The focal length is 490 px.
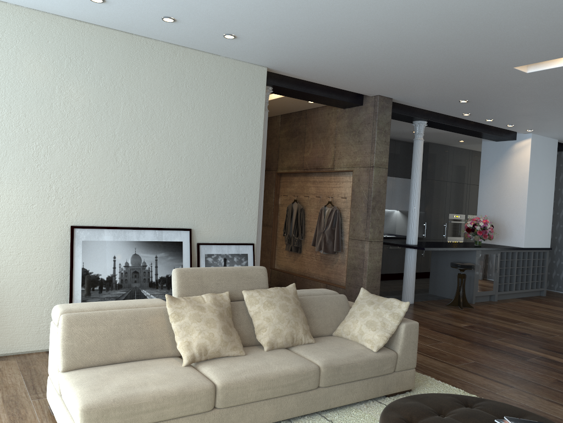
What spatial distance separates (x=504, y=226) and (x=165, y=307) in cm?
757

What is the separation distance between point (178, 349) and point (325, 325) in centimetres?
136

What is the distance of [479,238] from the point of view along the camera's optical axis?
8493 mm

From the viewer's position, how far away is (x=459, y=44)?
442 cm

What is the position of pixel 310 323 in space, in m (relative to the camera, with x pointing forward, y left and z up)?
(3.97, -0.24, -0.91)

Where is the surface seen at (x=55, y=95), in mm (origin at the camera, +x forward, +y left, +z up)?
(4336, 2012, 1034)

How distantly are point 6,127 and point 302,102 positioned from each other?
4279 mm

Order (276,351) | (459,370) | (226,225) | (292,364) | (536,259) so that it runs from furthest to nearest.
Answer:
(536,259)
(226,225)
(459,370)
(276,351)
(292,364)

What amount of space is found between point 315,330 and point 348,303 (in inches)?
19.1

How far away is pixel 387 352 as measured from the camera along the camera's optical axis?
3741mm

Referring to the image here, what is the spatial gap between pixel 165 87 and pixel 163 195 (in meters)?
1.08

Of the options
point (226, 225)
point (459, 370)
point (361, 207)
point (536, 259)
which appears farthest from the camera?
point (536, 259)

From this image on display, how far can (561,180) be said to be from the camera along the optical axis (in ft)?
33.0

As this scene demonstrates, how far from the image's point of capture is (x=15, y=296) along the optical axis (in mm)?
4236

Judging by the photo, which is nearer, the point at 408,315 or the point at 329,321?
the point at 329,321

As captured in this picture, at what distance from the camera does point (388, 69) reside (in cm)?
532

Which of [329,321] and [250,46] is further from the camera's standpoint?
[250,46]

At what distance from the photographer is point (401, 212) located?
11174 mm

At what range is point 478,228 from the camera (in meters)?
8.42

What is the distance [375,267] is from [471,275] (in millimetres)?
2376

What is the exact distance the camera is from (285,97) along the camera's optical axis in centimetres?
710

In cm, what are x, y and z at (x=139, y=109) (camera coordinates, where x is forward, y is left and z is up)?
(477, 138, 100)

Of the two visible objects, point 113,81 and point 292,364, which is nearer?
point 292,364
